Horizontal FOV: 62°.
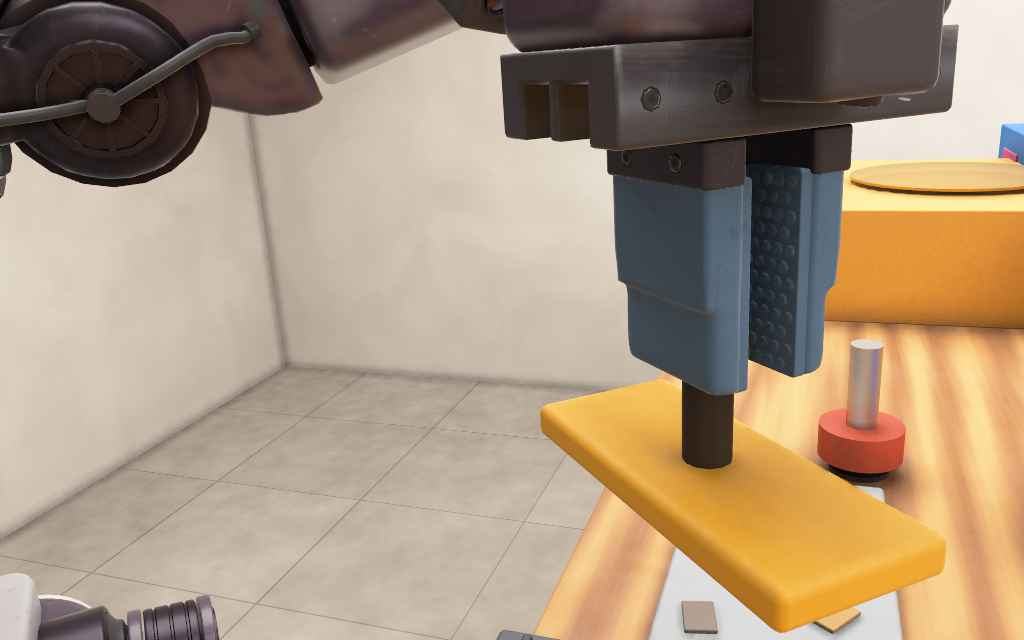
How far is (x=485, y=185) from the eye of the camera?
273.3cm

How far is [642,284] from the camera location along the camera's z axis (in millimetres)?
216

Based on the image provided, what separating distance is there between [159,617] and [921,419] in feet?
2.478

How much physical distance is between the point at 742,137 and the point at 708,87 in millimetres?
19

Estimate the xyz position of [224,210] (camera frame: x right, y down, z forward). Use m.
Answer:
(-0.970, -0.369, 2.854)

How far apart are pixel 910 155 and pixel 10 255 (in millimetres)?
2353

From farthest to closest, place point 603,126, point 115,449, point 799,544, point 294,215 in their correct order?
1. point 294,215
2. point 115,449
3. point 799,544
4. point 603,126

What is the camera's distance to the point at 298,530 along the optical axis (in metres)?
2.069

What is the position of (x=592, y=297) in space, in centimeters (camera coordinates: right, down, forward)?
(25.9, -7.2, 272.6)

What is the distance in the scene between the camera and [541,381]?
9.443 feet

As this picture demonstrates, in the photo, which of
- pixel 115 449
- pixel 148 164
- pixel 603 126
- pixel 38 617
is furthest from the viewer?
pixel 115 449

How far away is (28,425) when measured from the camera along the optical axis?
7.130 ft

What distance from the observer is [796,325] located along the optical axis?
20.7 cm

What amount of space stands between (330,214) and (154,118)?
2573 millimetres

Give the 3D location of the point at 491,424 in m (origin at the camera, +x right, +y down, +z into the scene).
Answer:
(-0.063, 0.321, 2.602)

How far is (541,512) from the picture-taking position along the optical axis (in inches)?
82.03

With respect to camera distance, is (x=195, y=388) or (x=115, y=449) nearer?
(x=115, y=449)

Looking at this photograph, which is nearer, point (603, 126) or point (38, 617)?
point (603, 126)

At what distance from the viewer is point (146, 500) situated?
7.424ft

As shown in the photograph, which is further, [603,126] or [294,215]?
[294,215]

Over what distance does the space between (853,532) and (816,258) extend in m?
0.065

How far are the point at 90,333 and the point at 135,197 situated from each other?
16.65 inches

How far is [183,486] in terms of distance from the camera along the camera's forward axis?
232.8 centimetres
